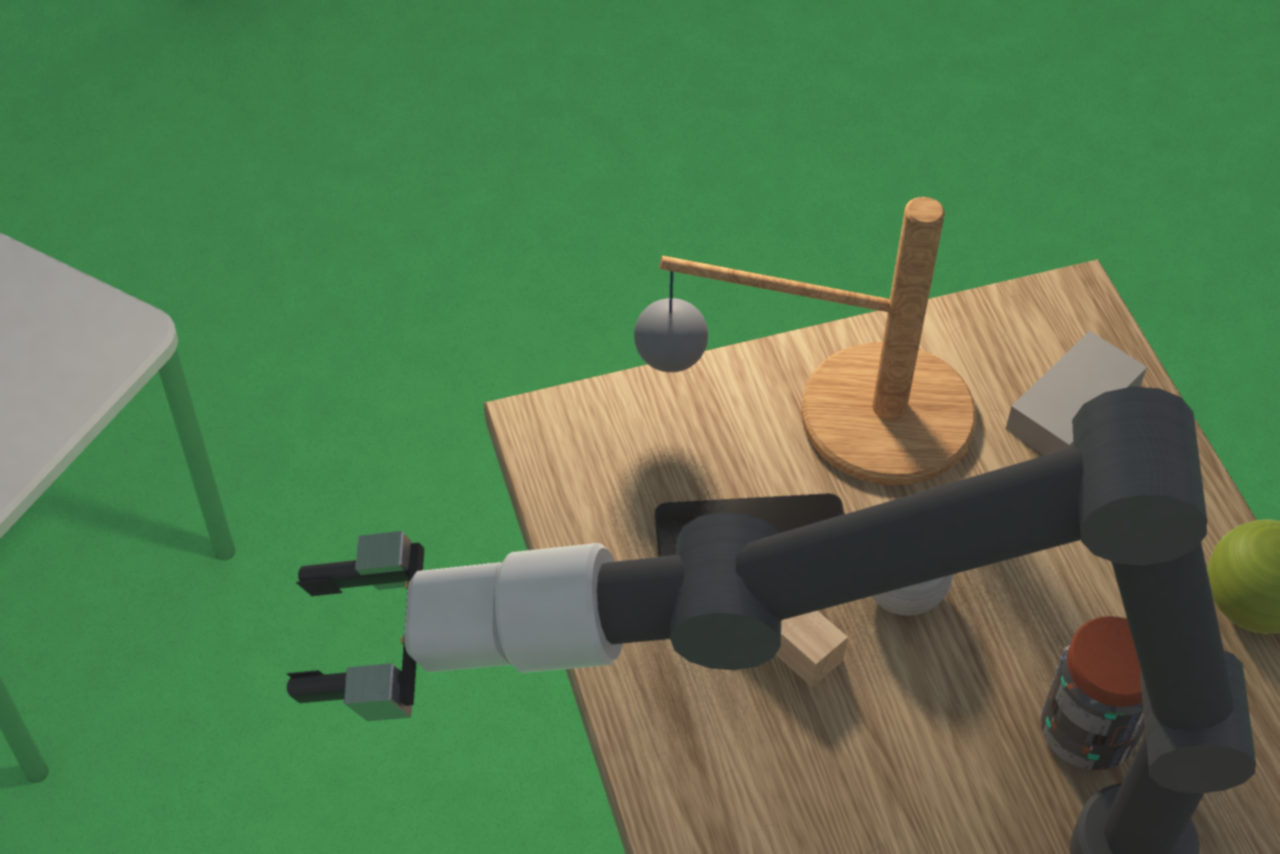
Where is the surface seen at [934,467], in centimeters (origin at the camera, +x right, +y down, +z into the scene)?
(22.8, 3.1, 147.1)

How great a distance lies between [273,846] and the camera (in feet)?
7.555

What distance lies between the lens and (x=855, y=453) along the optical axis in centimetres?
147.8

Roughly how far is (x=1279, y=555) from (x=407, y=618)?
63.9 cm

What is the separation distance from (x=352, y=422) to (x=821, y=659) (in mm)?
1464

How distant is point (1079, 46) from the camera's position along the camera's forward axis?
10.462ft

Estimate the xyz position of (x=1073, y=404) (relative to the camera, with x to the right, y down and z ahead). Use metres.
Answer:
(0.339, -0.018, 1.489)

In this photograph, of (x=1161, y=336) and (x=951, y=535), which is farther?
(x=1161, y=336)

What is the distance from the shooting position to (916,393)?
151.4cm

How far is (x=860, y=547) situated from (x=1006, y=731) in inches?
15.88

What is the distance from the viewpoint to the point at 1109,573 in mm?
1429

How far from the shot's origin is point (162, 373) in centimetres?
223.7

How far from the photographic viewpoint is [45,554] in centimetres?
255.6

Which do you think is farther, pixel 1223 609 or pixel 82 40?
pixel 82 40

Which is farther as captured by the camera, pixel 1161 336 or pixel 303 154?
pixel 303 154

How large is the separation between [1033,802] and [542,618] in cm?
44.1

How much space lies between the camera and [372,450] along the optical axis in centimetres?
266.6
